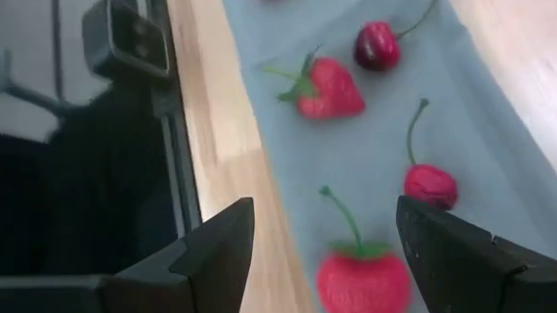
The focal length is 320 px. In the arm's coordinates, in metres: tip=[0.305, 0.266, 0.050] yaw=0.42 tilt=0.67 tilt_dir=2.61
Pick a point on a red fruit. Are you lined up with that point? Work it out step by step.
Red fruit: at (376, 47)
Where the gripper would land, going straight down: (362, 207)
Offset right in the picture: about 0.013 m
Offset up in the picture: about 0.076 m
Picture right, in the arm's axes = (cos(yaw), sin(yaw)) = (cos(0.42), sin(0.42)) = (0.913, 0.408)
Picture up, in the arm's axes = (-sin(yaw), cos(yaw)) = (-0.408, 0.913)
Move = offset right * picture right + offset up * picture up = 0.013 * (0.913, 0.408) + 0.076 * (-0.408, 0.913) = (-0.019, 0.075) m
Target = tip + move = (0.305, 0.266) + (-0.019, 0.075) = (0.286, 0.341) m
Distance to move = sqrt((-0.019)^2 + 0.075^2) = 0.077 m
Lined up (within 0.02 m)? 0.077 >= 0.02, so no
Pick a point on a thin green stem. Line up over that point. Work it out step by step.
Thin green stem: at (424, 103)
Where the gripper would land, going straight down: (362, 207)
Offset right in the picture: about 0.032 m
Offset up in the picture: about 0.050 m
Picture right, in the arm's axes = (cos(yaw), sin(yaw)) = (cos(0.42), sin(0.42)) = (0.913, 0.408)
Picture up, in the arm's axes = (-sin(yaw), cos(yaw)) = (-0.408, 0.913)
Move = offset right * picture right + offset up * picture up = 0.032 * (0.913, 0.408) + 0.050 * (-0.408, 0.913) = (0.009, 0.059) m
Target = tip + move = (0.305, 0.266) + (0.009, 0.059) = (0.314, 0.325) m
Distance to move = sqrt(0.009^2 + 0.059^2) = 0.060 m
Lined up before moving (within 0.02 m)? 0.060 >= 0.02, so no
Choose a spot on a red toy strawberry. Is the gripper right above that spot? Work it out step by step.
Red toy strawberry: at (364, 275)
Where the gripper would land, going straight down: (362, 207)
Offset right in the picture: about 0.007 m
Offset up in the picture: about -0.027 m
Picture right, in the arm's axes = (cos(yaw), sin(yaw)) = (cos(0.42), sin(0.42)) = (0.913, 0.408)
Picture up, in the arm's axes = (-sin(yaw), cos(yaw)) = (-0.408, 0.913)
Move = offset right * picture right + offset up * picture up = 0.007 * (0.913, 0.408) + (-0.027) * (-0.408, 0.913) = (0.017, -0.022) m
Target = tip + move = (0.305, 0.266) + (0.017, -0.022) = (0.322, 0.244) m
Distance to move = sqrt(0.017^2 + (-0.022)^2) = 0.028 m
Lined up (within 0.02 m)? 0.028 >= 0.02, so no
